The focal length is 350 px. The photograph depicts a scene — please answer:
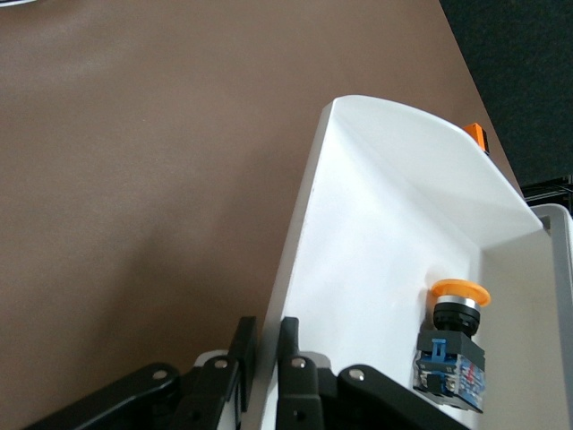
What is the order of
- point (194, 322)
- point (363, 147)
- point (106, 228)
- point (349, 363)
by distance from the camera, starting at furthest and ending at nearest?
point (194, 322) → point (106, 228) → point (363, 147) → point (349, 363)

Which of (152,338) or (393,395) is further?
(152,338)

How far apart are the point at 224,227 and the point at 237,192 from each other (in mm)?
49

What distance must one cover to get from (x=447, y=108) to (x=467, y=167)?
835 mm

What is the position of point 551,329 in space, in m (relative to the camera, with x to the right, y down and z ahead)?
(0.203, 0.085, 0.266)

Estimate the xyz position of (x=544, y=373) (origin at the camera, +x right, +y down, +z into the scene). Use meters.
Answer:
(0.191, 0.115, 0.258)

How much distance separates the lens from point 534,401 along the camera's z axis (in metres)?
0.25

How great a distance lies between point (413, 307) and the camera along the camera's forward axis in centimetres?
25.0

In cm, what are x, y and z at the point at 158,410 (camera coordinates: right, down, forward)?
(-4.1, 5.9, 10.6)

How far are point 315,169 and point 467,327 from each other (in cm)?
15.5

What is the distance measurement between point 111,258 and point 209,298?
10.5 centimetres

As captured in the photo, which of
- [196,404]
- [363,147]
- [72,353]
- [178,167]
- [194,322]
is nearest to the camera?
[196,404]

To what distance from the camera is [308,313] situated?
19.4cm

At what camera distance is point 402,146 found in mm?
244

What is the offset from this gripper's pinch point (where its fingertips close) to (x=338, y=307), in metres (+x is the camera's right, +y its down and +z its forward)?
(0.040, -0.008, 0.047)

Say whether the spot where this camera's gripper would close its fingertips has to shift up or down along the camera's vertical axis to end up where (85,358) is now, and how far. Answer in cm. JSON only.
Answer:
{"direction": "down", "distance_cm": 5.2}

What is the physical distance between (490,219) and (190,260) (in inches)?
11.08

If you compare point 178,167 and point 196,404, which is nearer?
point 196,404

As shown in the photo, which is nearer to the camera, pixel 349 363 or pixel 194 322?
pixel 349 363

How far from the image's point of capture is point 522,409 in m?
0.25

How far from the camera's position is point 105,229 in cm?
31.1

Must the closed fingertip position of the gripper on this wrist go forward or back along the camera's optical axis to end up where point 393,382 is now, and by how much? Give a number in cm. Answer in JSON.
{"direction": "back", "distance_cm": 5.7}

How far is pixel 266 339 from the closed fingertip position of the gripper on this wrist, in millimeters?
19

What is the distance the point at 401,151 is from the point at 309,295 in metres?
0.13

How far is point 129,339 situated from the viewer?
306 mm

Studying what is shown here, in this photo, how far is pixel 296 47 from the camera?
561 mm

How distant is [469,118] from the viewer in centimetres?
108.7
